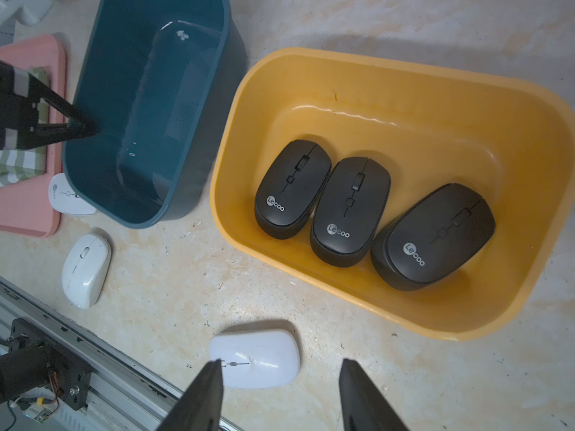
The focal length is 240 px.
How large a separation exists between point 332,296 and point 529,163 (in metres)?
0.186

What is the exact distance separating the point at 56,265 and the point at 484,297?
57.5 cm

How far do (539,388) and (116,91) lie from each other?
20.19 inches

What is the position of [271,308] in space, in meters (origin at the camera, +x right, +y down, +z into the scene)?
(-0.019, 0.099, 0.271)

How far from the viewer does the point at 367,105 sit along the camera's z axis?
8.67 inches

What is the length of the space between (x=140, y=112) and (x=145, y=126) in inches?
0.77

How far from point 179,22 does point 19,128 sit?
208 millimetres

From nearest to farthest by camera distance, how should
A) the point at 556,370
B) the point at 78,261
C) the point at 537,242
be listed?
the point at 537,242 → the point at 556,370 → the point at 78,261

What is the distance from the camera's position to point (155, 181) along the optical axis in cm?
31.6

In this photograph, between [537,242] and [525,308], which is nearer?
[537,242]

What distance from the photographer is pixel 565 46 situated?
0.643 ft

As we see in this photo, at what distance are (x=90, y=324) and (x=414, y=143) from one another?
497mm

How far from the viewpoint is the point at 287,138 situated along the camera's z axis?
0.261m

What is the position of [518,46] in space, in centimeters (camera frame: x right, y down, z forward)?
(18.7, -12.8, 20.5)

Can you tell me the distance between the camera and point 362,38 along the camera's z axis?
0.244 metres

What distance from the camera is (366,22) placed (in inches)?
9.55

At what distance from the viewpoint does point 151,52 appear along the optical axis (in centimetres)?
32.2

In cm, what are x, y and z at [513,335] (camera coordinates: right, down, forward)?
(18.7, 9.2, 20.0)

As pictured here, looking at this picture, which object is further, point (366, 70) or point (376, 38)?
point (376, 38)

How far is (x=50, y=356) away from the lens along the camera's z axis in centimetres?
37.3

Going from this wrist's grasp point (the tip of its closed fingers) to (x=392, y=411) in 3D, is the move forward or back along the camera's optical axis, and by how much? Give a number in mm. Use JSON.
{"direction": "back", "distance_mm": 27}

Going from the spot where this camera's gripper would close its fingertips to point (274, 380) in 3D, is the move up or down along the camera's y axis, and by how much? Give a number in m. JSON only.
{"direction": "down", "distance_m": 0.107}

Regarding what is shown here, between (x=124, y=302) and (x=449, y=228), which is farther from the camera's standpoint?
(x=124, y=302)

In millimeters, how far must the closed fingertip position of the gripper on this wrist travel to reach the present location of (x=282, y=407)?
226

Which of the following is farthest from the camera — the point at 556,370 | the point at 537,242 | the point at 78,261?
the point at 78,261

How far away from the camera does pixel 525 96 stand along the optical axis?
154 millimetres

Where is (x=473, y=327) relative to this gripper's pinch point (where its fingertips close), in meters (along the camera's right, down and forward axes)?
(0.126, 0.016, 0.069)
